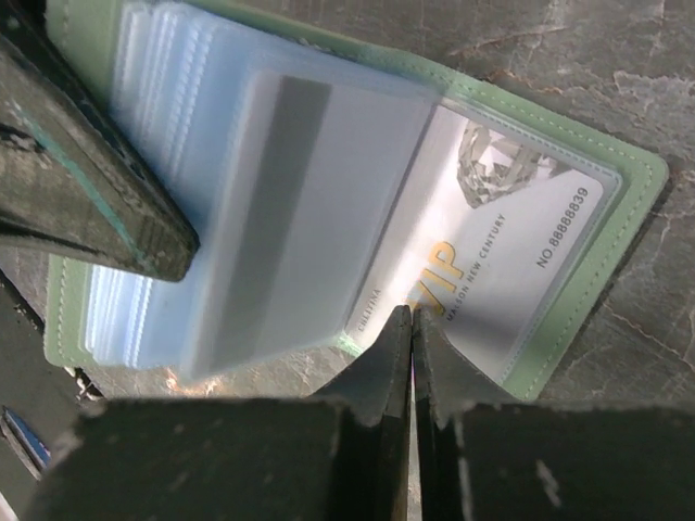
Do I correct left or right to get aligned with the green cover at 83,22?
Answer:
Left.
